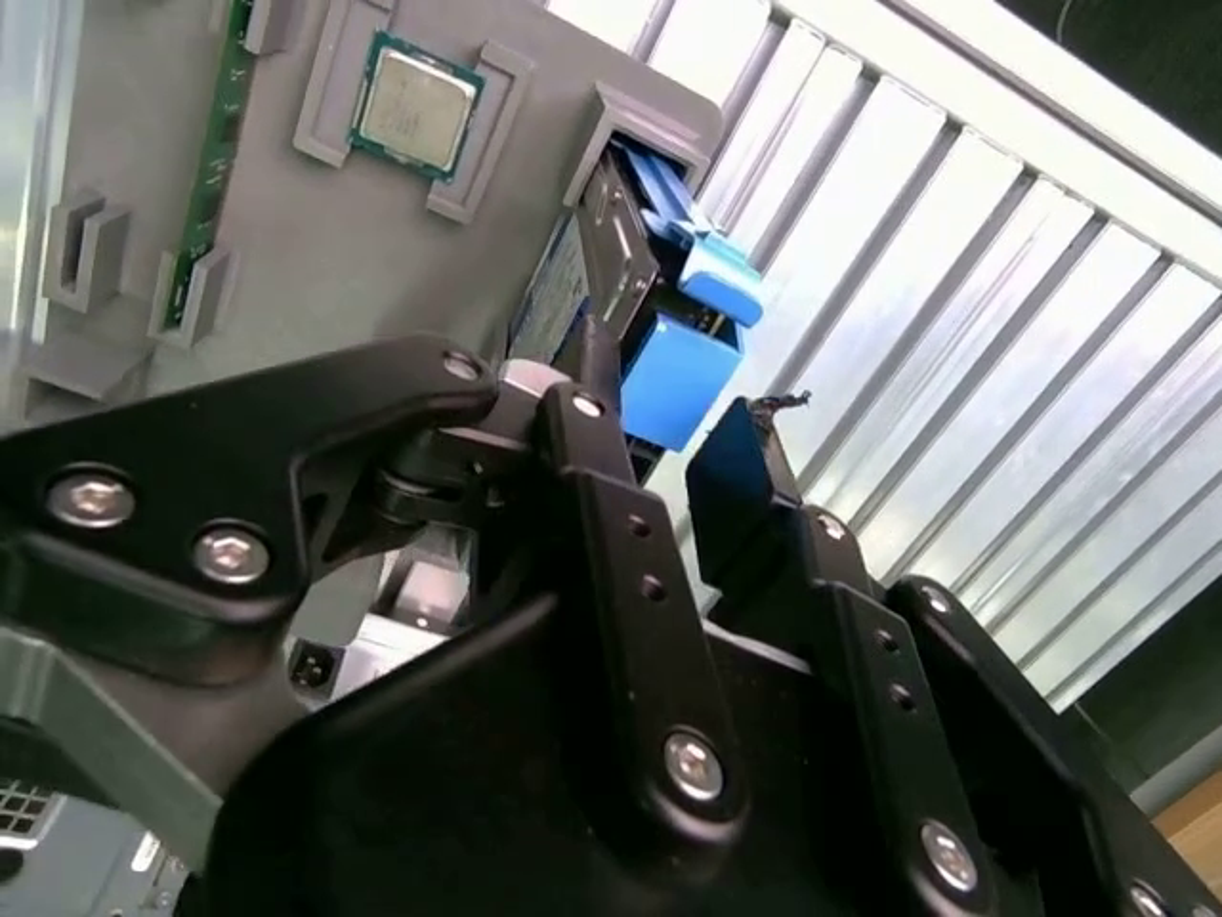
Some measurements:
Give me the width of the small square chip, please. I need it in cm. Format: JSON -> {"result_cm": 3.6}
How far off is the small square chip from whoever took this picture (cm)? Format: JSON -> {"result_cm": 24.9}
